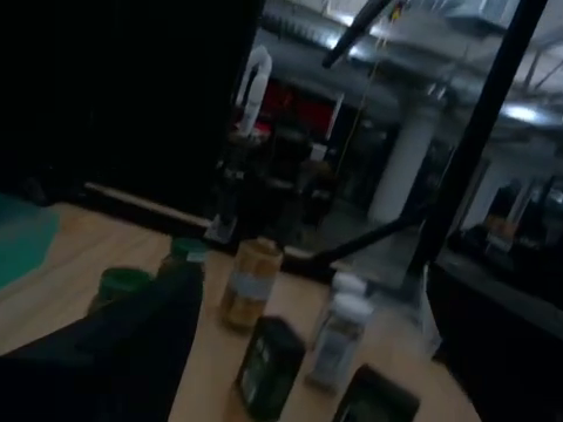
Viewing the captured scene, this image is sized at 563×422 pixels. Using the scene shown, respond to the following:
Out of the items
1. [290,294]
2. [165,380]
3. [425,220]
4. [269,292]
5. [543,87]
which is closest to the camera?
[165,380]

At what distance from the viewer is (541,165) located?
4243 millimetres

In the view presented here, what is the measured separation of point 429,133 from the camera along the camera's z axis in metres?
4.616

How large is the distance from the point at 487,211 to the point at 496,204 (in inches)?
5.08

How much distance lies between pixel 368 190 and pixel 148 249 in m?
4.434

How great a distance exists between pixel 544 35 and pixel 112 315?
187.08 inches

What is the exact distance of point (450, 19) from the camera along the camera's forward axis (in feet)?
12.432

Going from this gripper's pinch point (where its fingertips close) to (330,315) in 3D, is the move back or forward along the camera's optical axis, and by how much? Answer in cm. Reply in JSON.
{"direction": "forward", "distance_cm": 31.8}

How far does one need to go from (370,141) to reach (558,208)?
7.292 feet

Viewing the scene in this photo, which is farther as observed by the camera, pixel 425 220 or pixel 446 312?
pixel 425 220

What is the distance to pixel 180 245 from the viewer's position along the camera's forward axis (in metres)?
0.423

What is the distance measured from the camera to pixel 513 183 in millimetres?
4366

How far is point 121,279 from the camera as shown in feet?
1.015

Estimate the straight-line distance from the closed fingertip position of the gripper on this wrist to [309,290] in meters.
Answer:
0.621

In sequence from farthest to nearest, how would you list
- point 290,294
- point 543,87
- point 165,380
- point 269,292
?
point 543,87
point 290,294
point 269,292
point 165,380

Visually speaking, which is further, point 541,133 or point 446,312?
point 541,133

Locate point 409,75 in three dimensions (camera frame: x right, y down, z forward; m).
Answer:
(1.541, -1.624, 4.542)

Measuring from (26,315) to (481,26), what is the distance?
4.357 m

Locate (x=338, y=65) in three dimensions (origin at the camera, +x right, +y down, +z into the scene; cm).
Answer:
(69.5, -177.8, 462.7)

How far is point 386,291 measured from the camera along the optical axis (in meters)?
0.788

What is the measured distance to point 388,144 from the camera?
472.1cm

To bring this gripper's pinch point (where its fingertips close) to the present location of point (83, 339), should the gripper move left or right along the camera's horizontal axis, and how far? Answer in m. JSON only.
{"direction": "left", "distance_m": 0.043}

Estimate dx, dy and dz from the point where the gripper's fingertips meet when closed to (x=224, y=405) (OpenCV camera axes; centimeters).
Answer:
(-6.5, 16.6, 25.2)

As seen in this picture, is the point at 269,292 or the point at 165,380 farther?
the point at 269,292

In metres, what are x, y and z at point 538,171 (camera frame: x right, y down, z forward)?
(2.917, -0.445, 4.253)

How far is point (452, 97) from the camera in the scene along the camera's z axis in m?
4.515
